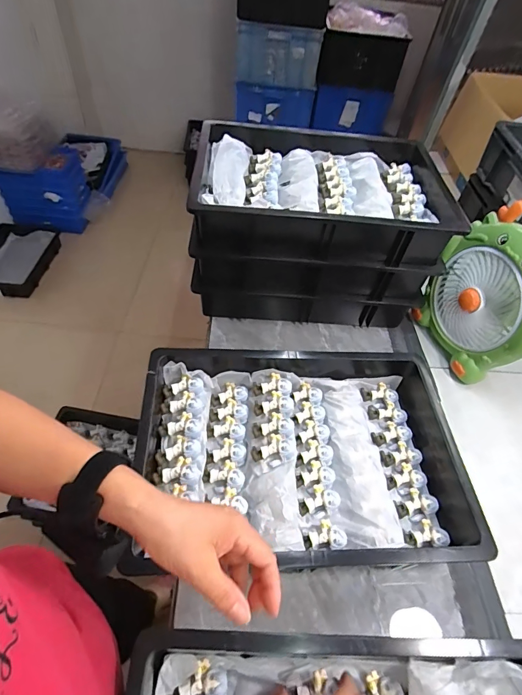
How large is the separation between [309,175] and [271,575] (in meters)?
0.69

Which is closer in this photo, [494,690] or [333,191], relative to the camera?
[494,690]

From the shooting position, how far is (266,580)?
30.4 centimetres

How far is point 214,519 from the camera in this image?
0.30 meters

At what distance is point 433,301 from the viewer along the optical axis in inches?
30.32

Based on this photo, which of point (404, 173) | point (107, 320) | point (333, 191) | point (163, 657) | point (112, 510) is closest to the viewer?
point (112, 510)

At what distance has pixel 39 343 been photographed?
203.5 centimetres

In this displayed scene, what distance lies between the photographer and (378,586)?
0.50 m

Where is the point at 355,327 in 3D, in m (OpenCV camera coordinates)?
(0.200, -0.043, 0.806)

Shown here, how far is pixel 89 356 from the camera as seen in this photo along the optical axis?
6.855 feet

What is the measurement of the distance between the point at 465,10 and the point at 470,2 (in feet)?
0.14

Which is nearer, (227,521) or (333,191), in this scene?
(227,521)

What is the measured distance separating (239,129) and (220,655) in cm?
95.2

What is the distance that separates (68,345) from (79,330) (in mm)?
104

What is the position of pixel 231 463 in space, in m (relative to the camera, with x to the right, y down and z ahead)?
(-0.044, 0.169, 0.557)

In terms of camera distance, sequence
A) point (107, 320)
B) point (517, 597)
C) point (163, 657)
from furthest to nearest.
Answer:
point (107, 320), point (517, 597), point (163, 657)

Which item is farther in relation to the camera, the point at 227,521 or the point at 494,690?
the point at 494,690

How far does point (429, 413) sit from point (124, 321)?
178.3 centimetres

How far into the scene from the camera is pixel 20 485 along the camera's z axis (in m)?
0.31

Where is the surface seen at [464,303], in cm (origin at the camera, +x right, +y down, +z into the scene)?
(36.6, -8.0, 68.5)

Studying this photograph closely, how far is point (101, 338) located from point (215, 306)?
149.5 centimetres

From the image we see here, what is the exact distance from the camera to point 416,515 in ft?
1.82

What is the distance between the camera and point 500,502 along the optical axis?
0.61m
